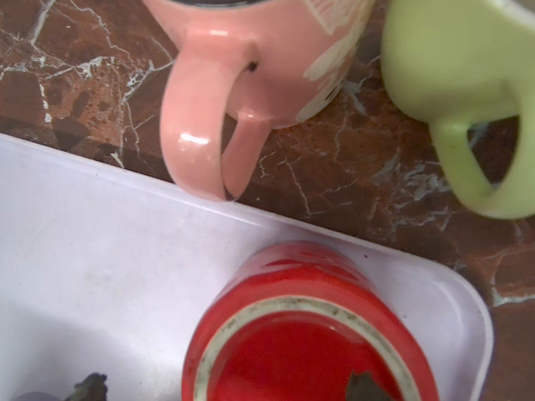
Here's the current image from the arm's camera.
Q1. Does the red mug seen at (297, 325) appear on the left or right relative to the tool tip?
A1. right

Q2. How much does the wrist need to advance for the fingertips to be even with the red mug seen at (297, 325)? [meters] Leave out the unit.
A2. 0.011

